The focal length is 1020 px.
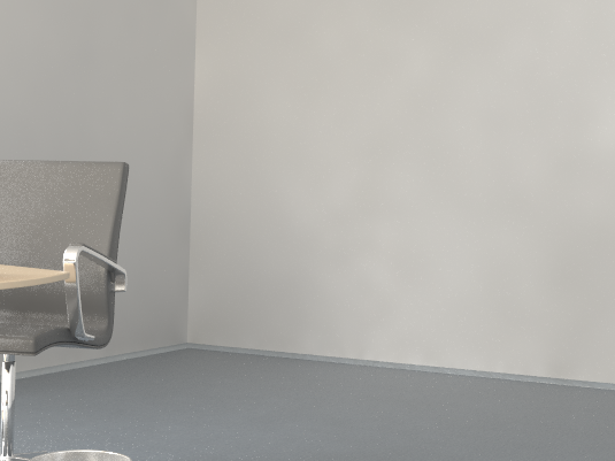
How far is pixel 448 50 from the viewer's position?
6.06 meters

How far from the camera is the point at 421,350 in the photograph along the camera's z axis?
6.12 m

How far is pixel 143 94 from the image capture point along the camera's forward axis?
247 inches

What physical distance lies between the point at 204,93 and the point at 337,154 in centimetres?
106

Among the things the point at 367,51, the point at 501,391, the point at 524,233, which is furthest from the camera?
the point at 367,51

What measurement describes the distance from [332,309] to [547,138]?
5.48 ft

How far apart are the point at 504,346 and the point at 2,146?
9.83 feet

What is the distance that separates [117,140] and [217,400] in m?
1.94

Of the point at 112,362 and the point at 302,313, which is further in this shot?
the point at 302,313

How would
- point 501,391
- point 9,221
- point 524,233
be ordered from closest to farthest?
point 9,221
point 501,391
point 524,233

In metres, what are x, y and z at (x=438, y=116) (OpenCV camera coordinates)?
(0.78, -0.67, 6.08)

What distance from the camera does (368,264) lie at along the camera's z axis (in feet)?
20.6

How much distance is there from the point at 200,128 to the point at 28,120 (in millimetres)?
1639

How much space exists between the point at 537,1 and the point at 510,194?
1102mm

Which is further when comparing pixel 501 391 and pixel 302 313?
pixel 302 313

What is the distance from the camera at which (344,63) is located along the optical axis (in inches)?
250

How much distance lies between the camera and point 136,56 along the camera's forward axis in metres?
6.20

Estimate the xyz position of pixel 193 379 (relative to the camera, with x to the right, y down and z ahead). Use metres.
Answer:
(-0.61, 0.80, 5.45)

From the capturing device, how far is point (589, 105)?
5711 mm

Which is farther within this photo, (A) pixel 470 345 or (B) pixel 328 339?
(B) pixel 328 339

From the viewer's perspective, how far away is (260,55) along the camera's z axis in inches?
260

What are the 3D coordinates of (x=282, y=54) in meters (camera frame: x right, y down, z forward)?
(-0.16, -1.12, 6.53)

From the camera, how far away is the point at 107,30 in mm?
5931
